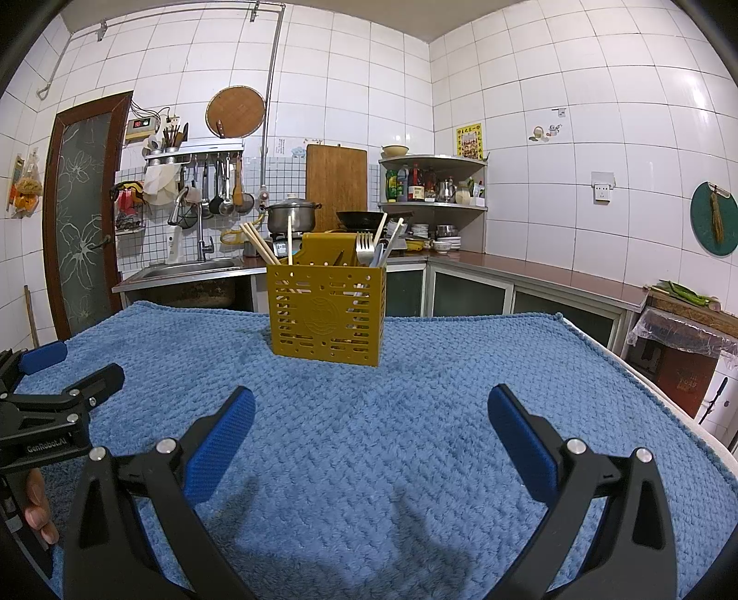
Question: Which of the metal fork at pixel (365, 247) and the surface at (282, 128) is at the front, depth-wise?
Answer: The metal fork at pixel (365, 247)

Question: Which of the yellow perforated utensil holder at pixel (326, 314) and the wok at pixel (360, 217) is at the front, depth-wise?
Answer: The yellow perforated utensil holder

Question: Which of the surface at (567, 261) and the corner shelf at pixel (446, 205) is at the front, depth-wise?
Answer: The surface at (567, 261)

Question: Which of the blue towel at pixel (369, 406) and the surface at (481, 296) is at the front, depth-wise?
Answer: The blue towel at pixel (369, 406)

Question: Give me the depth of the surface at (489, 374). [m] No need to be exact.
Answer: 0.35 m

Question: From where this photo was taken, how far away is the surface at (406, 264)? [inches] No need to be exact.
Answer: 57 in

